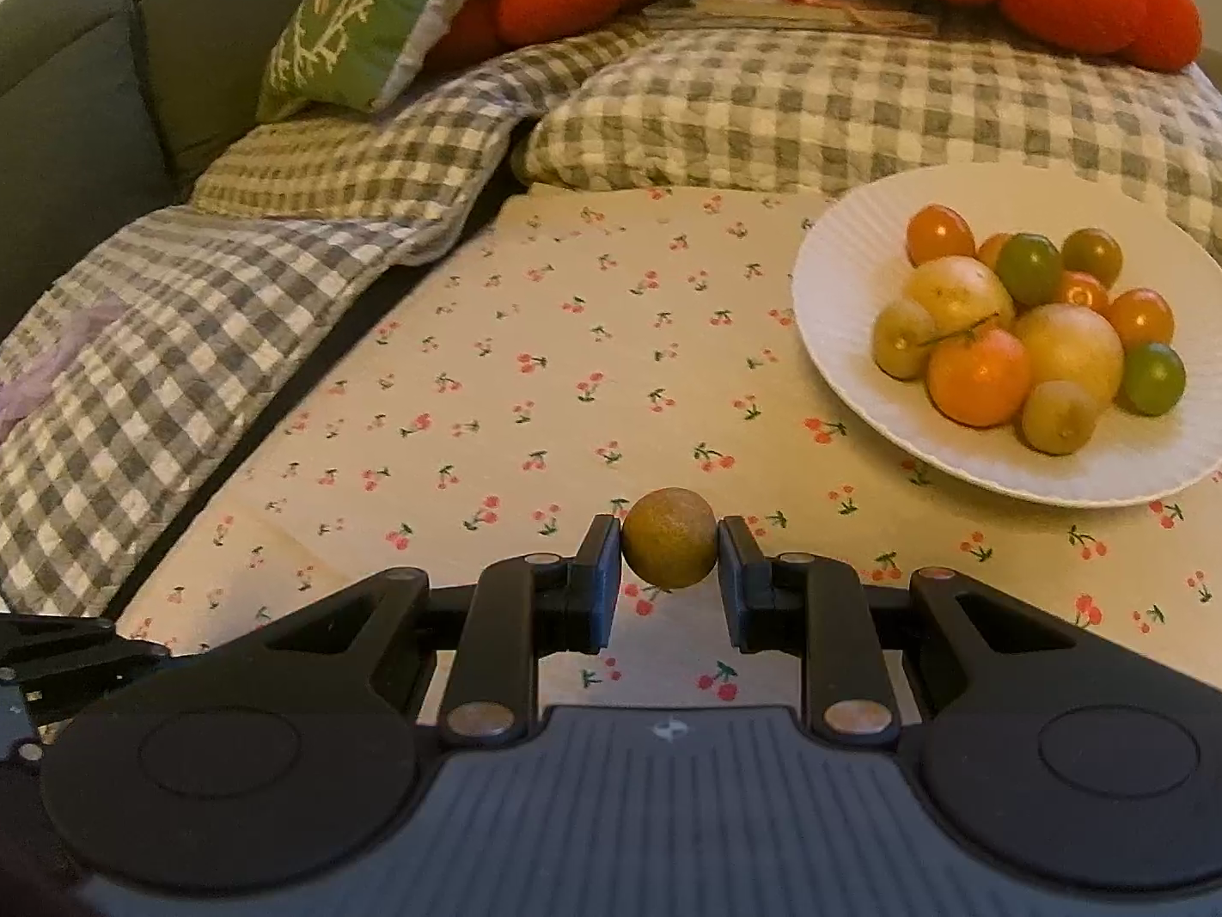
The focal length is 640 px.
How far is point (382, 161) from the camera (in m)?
0.43
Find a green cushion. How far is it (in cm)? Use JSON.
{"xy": [373, 5], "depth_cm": 42.2}
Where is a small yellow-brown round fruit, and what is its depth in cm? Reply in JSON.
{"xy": [671, 550], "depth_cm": 13.1}
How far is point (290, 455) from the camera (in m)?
0.31
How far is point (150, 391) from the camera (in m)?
0.28
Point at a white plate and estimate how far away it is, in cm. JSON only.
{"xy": [853, 247], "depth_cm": 27.8}
